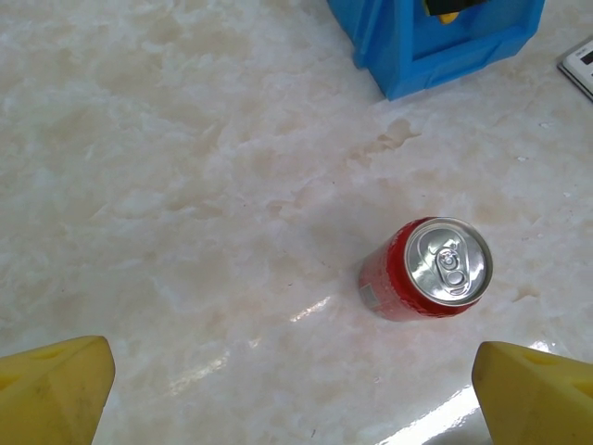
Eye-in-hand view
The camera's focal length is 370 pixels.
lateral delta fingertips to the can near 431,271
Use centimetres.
right: 8.2 cm
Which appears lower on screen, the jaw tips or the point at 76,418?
the point at 76,418
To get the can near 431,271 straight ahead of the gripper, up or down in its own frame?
down
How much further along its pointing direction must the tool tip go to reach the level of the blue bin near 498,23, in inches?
about 13.8 in
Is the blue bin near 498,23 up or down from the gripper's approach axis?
up
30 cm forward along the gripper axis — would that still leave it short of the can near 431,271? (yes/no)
no
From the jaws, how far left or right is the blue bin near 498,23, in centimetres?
right: 20.8 cm
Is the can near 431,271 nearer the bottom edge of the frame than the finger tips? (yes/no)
no
